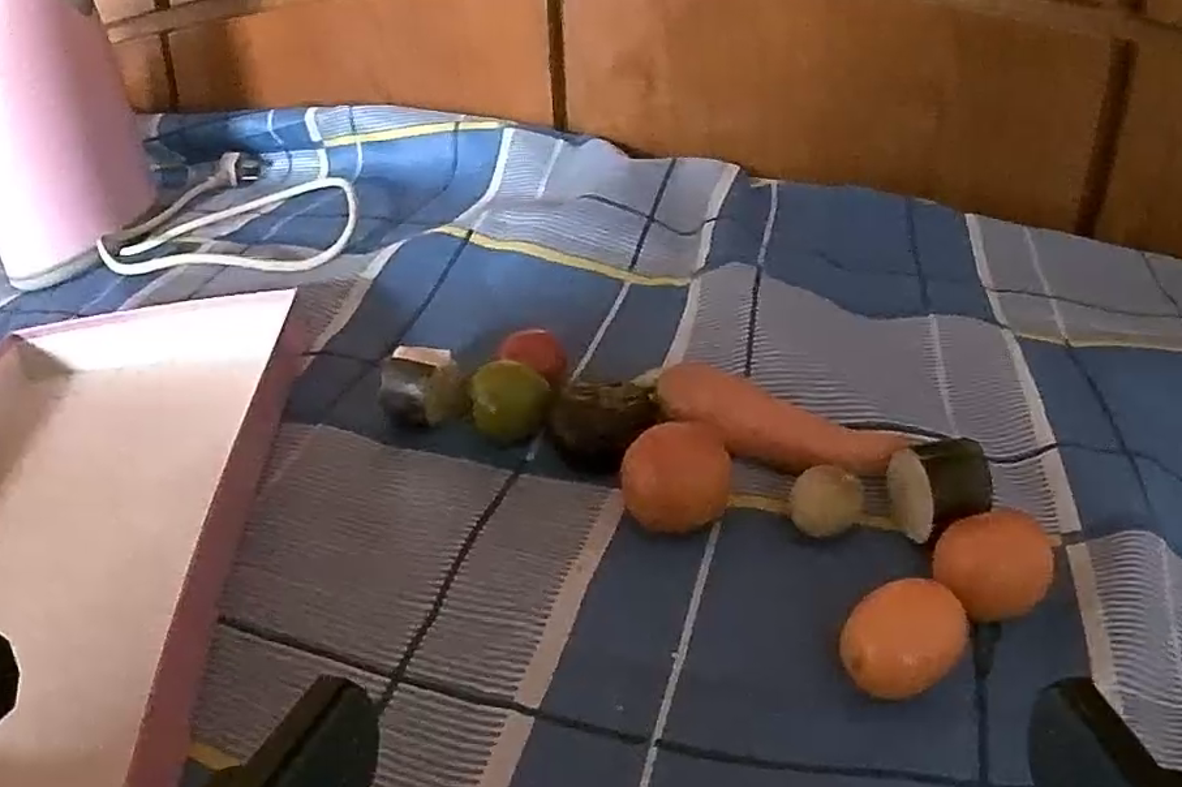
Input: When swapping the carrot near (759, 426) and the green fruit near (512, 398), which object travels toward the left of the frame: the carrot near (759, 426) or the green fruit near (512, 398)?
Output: the carrot
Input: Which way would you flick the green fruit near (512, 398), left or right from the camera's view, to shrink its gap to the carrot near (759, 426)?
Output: right
